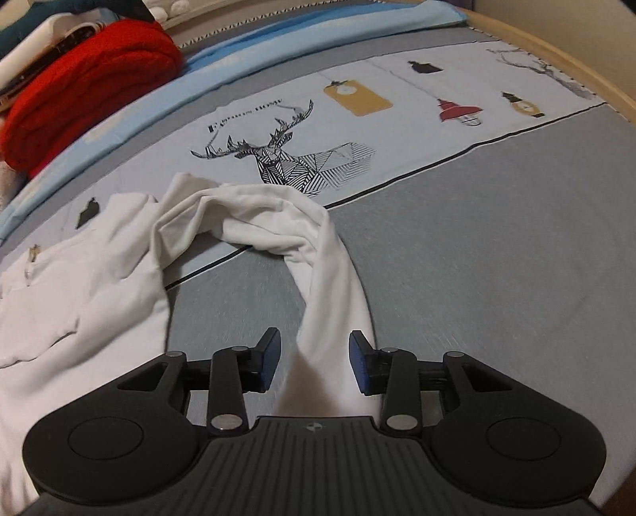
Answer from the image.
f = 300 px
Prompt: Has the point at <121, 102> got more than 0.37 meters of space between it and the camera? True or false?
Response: true

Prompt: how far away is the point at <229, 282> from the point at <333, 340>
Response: 0.12 meters

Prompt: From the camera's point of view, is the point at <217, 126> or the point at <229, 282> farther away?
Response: the point at <217, 126>

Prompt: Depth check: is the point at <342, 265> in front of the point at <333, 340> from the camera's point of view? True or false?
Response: false

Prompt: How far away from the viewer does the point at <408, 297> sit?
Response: 0.20 meters

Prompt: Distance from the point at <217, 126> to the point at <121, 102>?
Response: 0.43 meters

